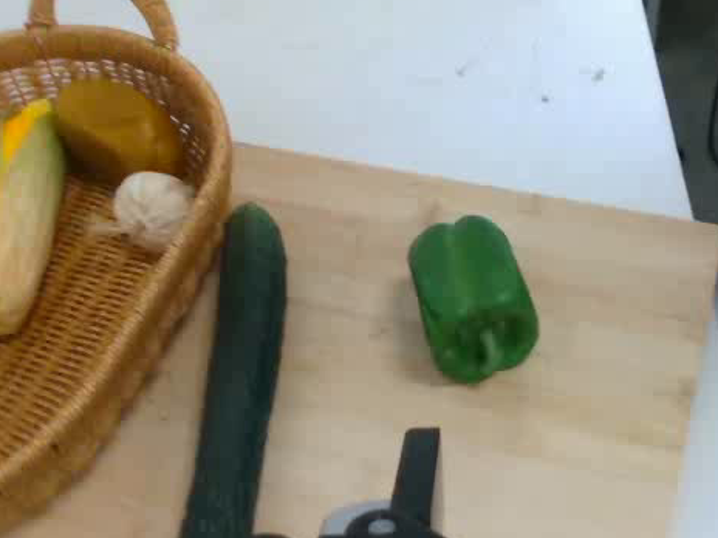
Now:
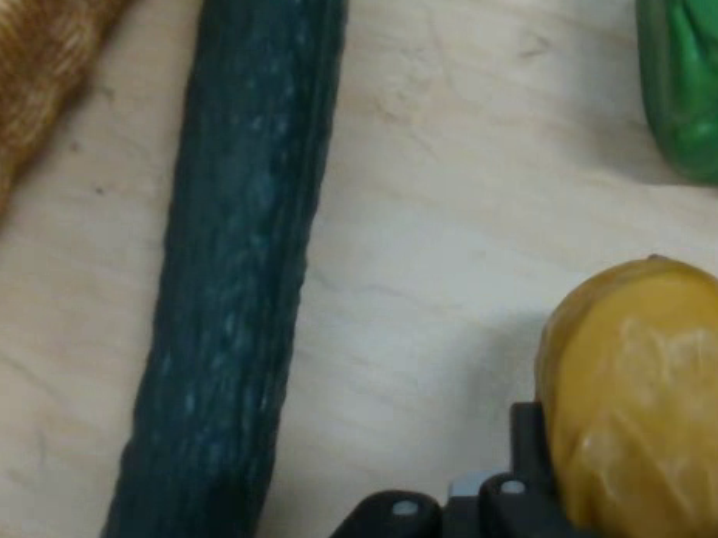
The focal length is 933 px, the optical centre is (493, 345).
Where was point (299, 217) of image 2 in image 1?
[263, 413]
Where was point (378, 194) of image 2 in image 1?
[303, 405]
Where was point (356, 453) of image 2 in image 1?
[295, 527]
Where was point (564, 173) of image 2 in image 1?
[395, 386]
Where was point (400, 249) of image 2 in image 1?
[314, 429]
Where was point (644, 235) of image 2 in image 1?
[435, 410]
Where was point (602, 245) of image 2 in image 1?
[415, 416]
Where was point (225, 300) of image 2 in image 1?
[229, 450]
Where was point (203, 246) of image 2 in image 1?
[218, 428]
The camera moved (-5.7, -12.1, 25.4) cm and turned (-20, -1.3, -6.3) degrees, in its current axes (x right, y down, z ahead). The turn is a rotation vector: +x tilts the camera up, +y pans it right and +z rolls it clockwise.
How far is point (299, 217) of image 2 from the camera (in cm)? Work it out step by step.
In image 1: (263, 413)
Lens distortion: small
Without the rotation = (263, 413) rotated by (20, 1.3, 6.3) degrees = (289, 56)
Shift in y = 56 - 217 = -161 px
Pixels from centre = 56 - 345 = -289 px
Depth = (focal length * move down - pixels from centre * move ahead) / shift = (933 * (-12.1) - (-289) * 25.4) / (-161) = (-11289.3 - (-7340.6)) / (-161) = -3948.7 / (-161) = 24.5 cm
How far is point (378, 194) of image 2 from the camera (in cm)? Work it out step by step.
In image 1: (303, 405)
Lens distortion: small
Without the rotation = (303, 405) rotated by (20, 1.3, 6.3) degrees = (330, 51)
Shift in y = 51 - 194 = -143 px
Pixels from centre = 51 - 345 = -294 px
Depth = (focal length * move down - pixels from centre * move ahead) / shift = (933 * (-12.1) - (-294) * 25.4) / (-143) = (-11289.3 - (-7467.6)) / (-143) = -3821.7 / (-143) = 26.7 cm
